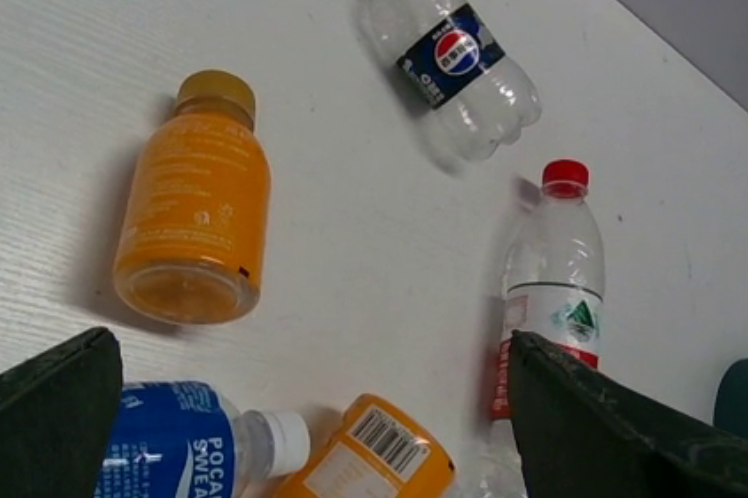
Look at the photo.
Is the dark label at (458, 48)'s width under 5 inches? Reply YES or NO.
YES
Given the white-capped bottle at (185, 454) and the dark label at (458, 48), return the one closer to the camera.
The white-capped bottle is closer.
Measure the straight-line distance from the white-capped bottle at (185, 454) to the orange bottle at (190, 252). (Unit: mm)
It's about 79 millimetres.
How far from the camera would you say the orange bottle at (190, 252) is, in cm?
Roughly 27.6 centimetres.
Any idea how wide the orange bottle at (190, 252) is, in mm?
Close to 58 millimetres.
